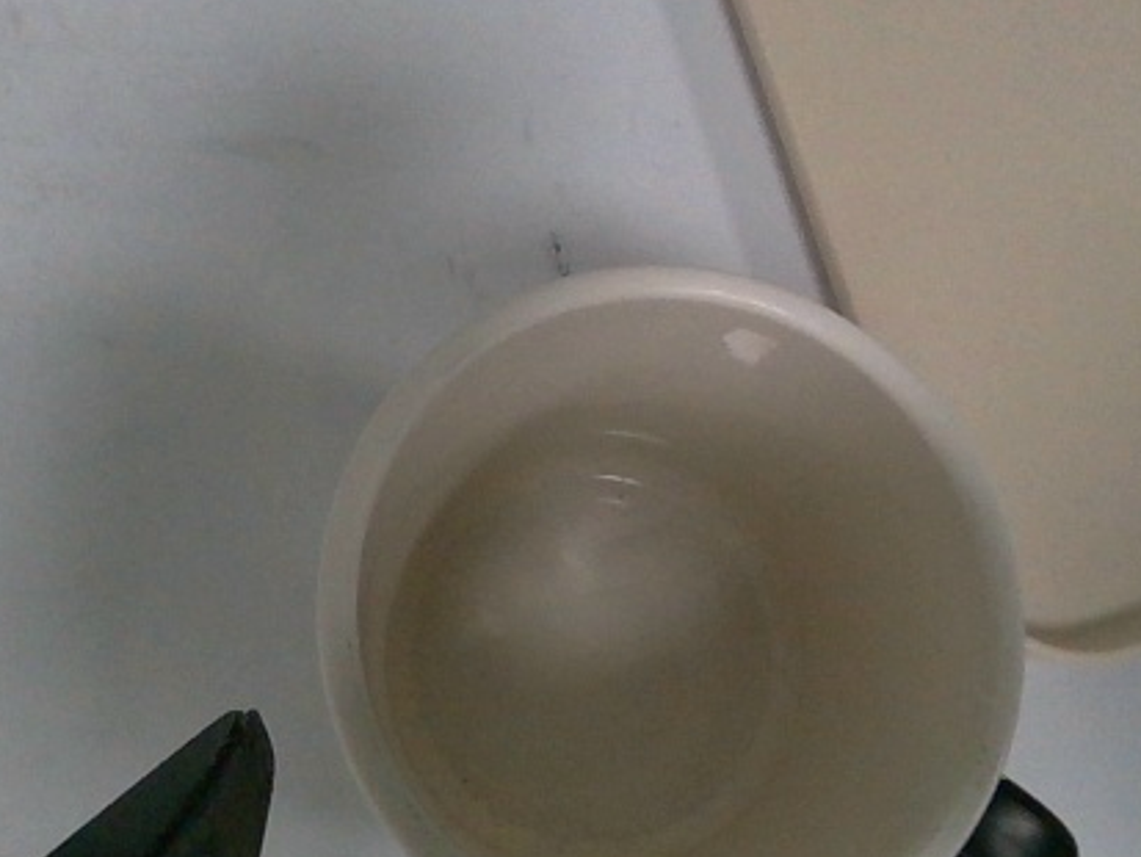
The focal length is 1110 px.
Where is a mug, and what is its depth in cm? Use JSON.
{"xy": [669, 623], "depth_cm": 22.9}
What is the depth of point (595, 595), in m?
0.228
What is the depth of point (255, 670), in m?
0.214
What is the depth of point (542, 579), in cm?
22.7
